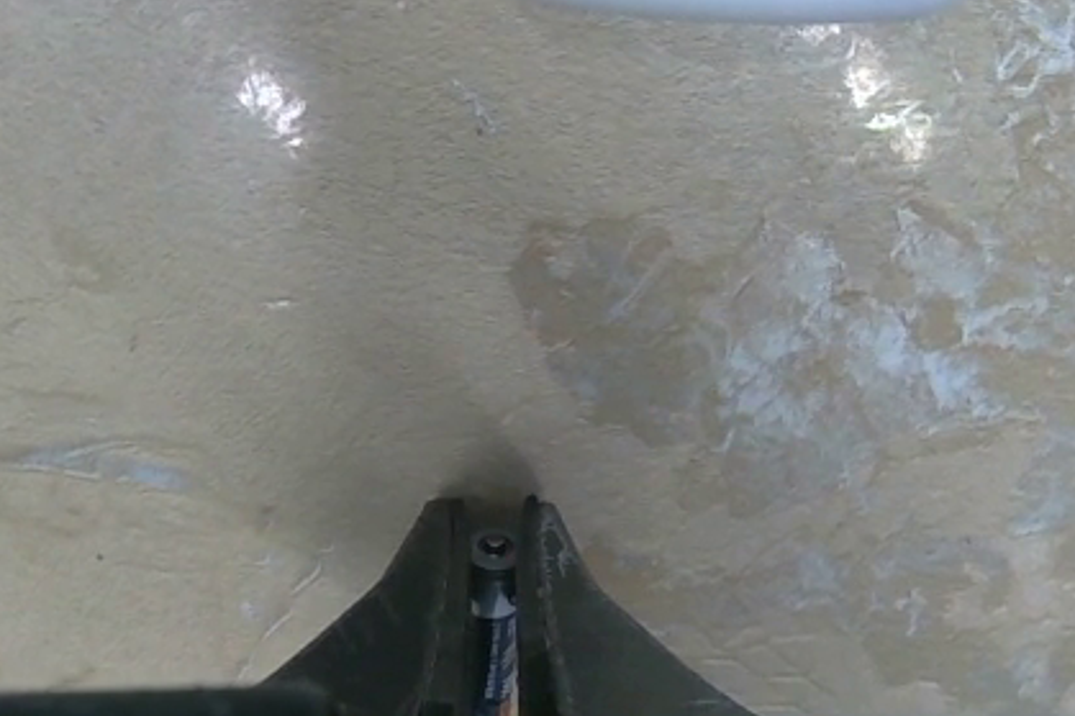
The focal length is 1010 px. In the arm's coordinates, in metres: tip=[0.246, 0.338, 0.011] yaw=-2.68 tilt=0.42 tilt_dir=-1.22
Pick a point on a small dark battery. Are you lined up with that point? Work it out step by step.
Small dark battery: at (493, 563)
Spot straight below the gripper: (495, 514)
Gap right in the picture: about 0.000 m
Gap up in the picture: about 0.008 m (measured in the arm's xy plane; from this camera angle, the point appears below the landing spot)
Picture right, in the arm's axes = (cos(yaw), sin(yaw)) = (cos(-2.68), sin(-2.68)) = (-0.895, -0.445)
Picture up, in the arm's axes = (-sin(yaw), cos(yaw)) = (0.445, -0.895)
Move = gap right * picture right + gap up * picture up = 0.000 * (-0.895, -0.445) + 0.008 * (0.445, -0.895) = (0.004, -0.007) m
Goal = tip + move = (0.246, 0.338) + (0.004, -0.007) = (0.250, 0.331) m
Distance to move = sqrt(0.004^2 + (-0.007)^2) = 0.008 m
Lined up (within 0.02 m)? 0.008 < 0.02, so yes
